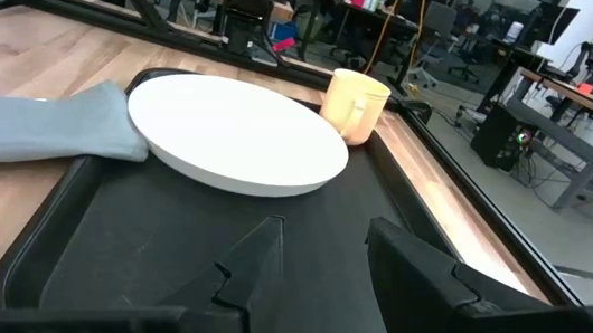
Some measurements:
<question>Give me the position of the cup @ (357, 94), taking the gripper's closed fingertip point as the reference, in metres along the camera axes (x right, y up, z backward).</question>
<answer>0.070, 0.134, -0.399</answer>
